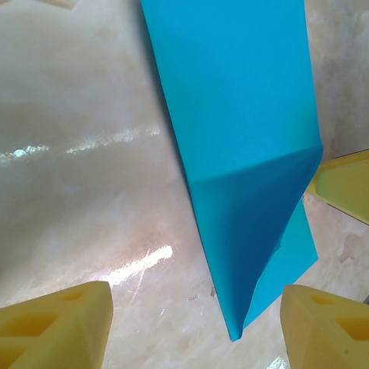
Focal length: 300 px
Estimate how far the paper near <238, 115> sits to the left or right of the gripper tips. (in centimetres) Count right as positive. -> +2.2
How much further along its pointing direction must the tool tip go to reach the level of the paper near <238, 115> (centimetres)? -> 9.6
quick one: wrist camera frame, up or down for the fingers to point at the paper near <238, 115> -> up
